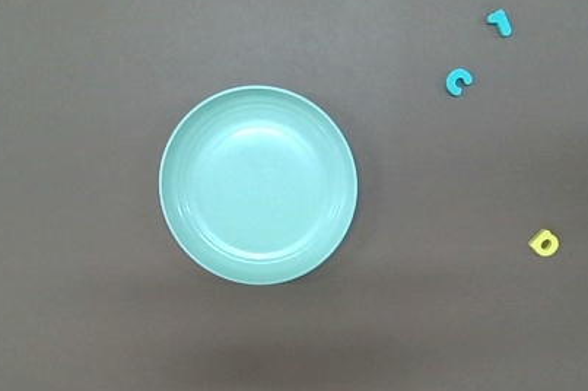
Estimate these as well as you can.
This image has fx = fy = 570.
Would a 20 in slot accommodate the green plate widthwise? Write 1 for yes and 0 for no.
1
